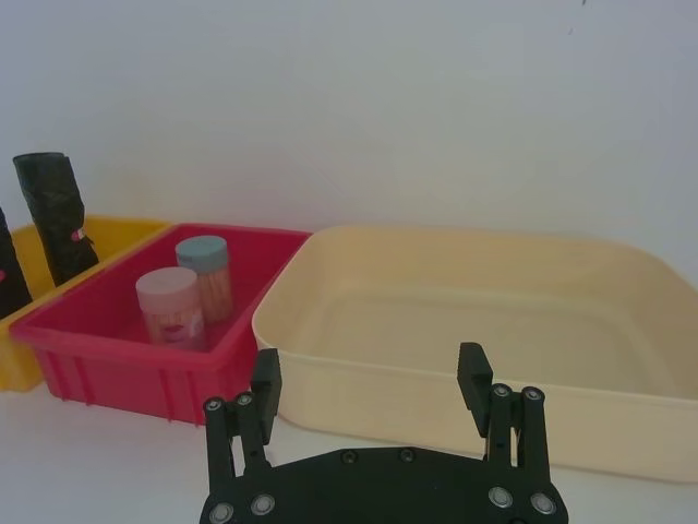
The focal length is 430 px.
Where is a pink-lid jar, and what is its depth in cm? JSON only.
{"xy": [168, 289], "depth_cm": 35.3}
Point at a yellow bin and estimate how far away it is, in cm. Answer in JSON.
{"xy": [117, 237], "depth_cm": 54.4}
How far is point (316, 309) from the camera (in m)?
0.469
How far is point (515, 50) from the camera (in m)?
0.432
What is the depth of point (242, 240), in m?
0.509
